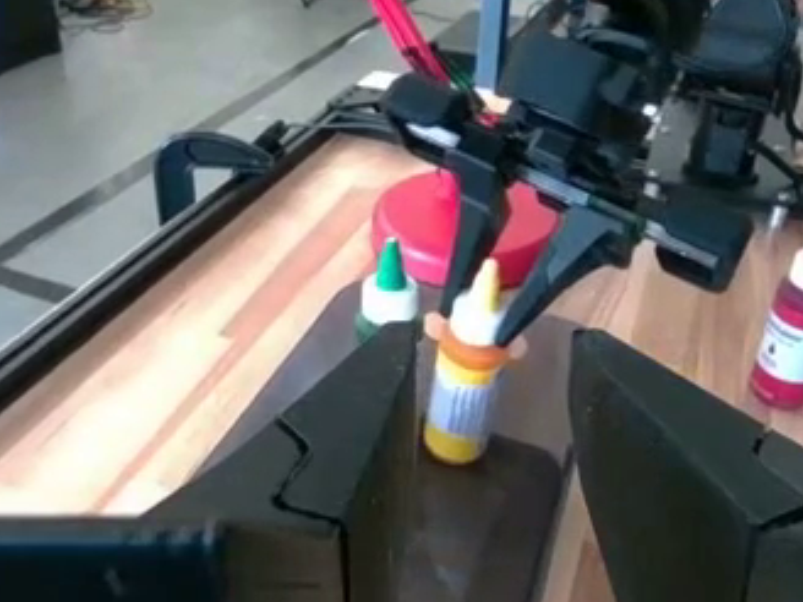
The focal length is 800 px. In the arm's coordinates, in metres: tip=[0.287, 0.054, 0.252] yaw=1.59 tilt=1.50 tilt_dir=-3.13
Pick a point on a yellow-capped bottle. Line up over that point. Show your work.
Yellow-capped bottle: pixel (461, 370)
Spot straight below the gripper: below the picture
Error right in the picture ≈ 0.010 m
Error up in the picture ≈ 0.237 m
Picture right, in the arm's axes = (cos(yaw), sin(yaw)) = (cos(1.59), sin(1.59)) = (-0.019, 1.000)
Picture up, in the arm's axes = (-sin(yaw), cos(yaw)) = (-1.000, -0.019)
Move = error right · picture right + error up · picture up = 0.010 · (-0.019, 1.000) + 0.237 · (-1.000, -0.019) = (-0.237, 0.005) m
Goal = tip + move = (0.287, 0.054) + (-0.237, 0.005) = (0.050, 0.059) m
Length of the move = √((-0.237)² + 0.005²) = 0.237 m
Lined up to begin with (within 0.02 m)? 0.237 ≥ 0.02, so no
